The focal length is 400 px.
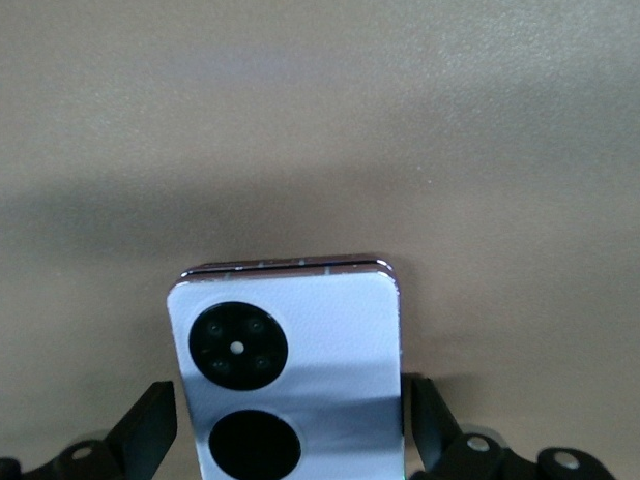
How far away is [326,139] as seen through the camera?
0.123 metres

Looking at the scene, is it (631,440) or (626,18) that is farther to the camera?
(631,440)

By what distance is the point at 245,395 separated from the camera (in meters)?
0.127

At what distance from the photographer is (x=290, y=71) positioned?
0.119 metres

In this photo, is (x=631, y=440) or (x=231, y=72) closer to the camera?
(x=231, y=72)

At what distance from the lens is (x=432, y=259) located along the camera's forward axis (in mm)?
131

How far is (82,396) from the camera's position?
0.153 metres

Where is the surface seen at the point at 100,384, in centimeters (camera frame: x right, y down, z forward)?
(-8.3, 5.5, 15.1)

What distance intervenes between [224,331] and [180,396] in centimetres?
5.0

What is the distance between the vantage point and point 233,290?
11.9 cm

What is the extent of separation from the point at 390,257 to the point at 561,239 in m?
0.054

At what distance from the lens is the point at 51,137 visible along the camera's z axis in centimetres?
12.7

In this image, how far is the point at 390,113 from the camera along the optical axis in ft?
0.394

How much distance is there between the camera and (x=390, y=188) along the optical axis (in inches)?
4.96

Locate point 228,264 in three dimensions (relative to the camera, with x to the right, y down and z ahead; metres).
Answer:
(-0.030, 0.008, 0.133)

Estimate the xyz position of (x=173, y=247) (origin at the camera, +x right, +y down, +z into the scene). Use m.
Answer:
(-0.049, 0.003, 0.135)

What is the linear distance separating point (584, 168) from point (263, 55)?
10.2 centimetres

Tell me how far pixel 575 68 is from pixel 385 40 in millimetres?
55

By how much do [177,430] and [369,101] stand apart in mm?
139

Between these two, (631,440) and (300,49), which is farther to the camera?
(631,440)

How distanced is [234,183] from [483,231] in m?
0.081
